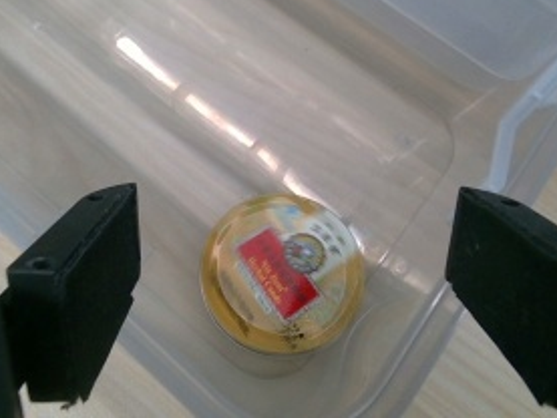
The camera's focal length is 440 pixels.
The round gold tin at (x=282, y=284) — depth (centimeters)? Number only.
18.9
How much jaw opening does the round gold tin at (x=282, y=284) require (centimeters)? Number only.
7.2
